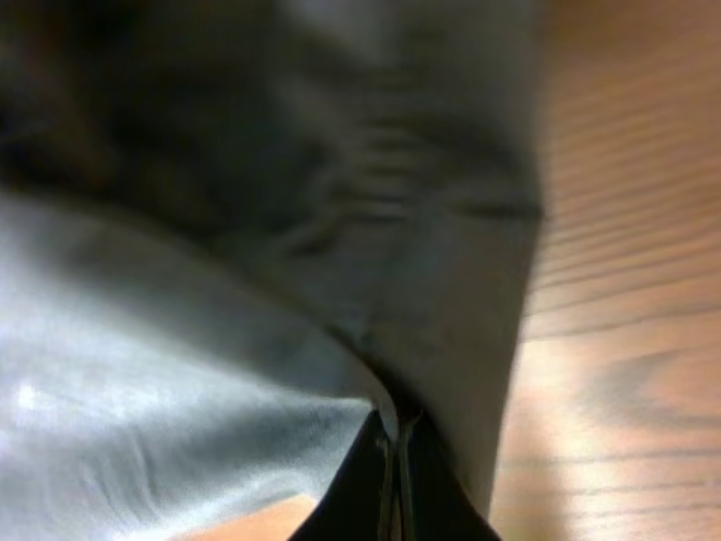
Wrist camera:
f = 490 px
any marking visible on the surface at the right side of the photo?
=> wood grain lines
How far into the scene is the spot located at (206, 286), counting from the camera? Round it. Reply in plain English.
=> Somewhere near 20 cm.
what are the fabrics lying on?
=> They're lying on a brown wooden surface.
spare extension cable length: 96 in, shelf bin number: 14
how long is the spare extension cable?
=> 96 in
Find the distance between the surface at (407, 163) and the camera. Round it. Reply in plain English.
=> It's about 17 cm away.
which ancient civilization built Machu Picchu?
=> the Inca
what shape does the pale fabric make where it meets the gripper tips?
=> tapers to a point
